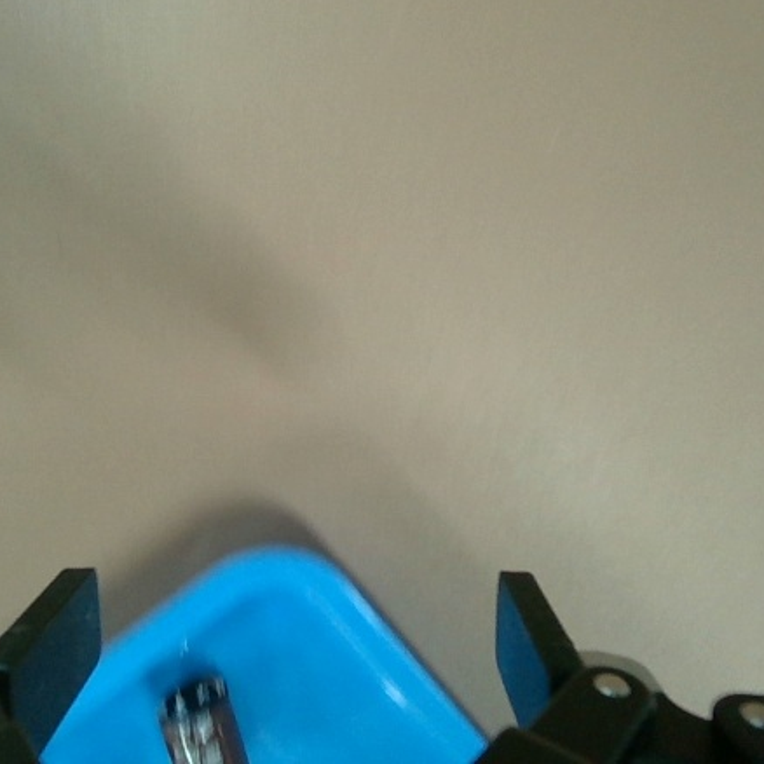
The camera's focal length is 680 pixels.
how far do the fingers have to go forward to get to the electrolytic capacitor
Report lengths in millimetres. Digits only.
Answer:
82
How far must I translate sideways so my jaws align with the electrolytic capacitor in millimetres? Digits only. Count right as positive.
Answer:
-43
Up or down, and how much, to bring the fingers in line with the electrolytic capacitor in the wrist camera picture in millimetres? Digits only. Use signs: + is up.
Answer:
-82
